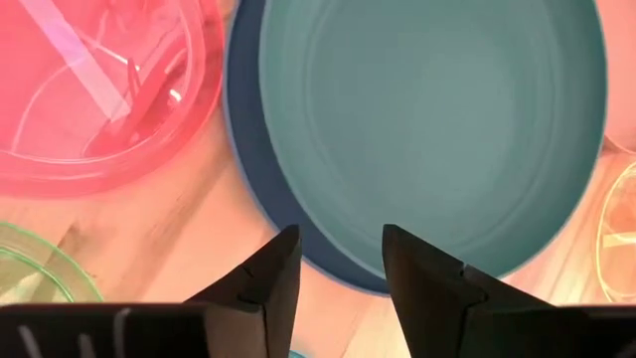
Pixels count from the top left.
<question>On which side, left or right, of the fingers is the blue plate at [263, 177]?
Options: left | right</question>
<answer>left</answer>
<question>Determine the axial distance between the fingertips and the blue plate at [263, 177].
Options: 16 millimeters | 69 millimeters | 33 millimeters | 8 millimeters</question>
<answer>69 millimeters</answer>
